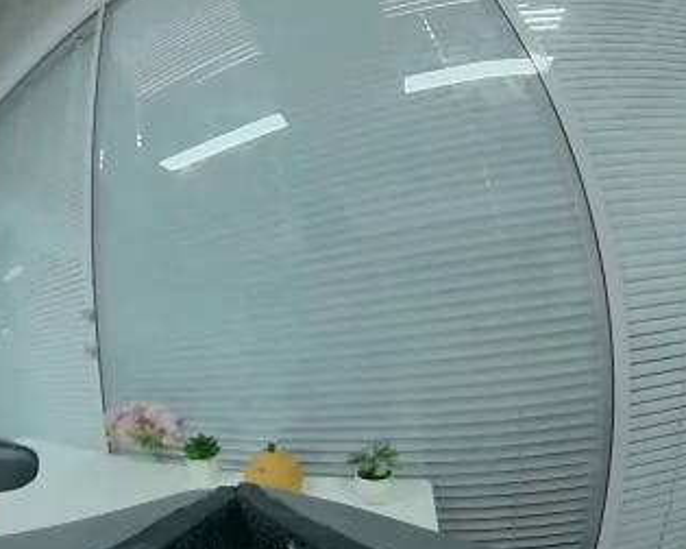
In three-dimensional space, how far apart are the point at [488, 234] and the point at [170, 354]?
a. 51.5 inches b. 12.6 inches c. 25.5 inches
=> c
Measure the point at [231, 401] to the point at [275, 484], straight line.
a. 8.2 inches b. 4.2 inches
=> a
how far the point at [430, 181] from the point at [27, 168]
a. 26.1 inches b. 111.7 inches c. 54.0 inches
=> c
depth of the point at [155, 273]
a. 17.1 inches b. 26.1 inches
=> b
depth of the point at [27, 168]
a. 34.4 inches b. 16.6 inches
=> a
